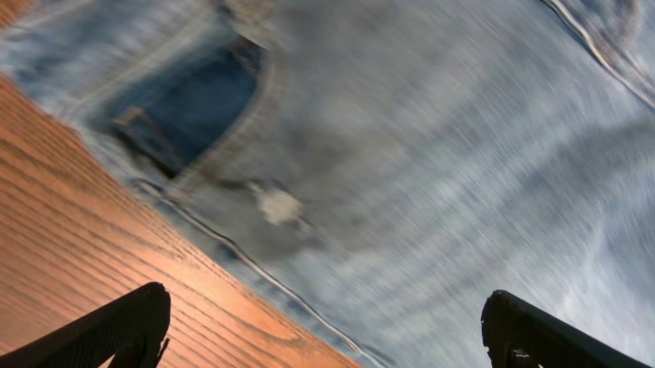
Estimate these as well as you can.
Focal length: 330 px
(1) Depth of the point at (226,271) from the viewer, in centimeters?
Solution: around 19.5 centimeters
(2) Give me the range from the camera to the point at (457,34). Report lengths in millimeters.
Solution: around 165 millimeters
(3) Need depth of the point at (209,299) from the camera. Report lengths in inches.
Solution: around 7.9 inches
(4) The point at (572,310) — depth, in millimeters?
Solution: around 213 millimeters
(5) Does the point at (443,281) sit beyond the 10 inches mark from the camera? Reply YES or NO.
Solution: NO
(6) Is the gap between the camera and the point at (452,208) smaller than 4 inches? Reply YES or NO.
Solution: NO
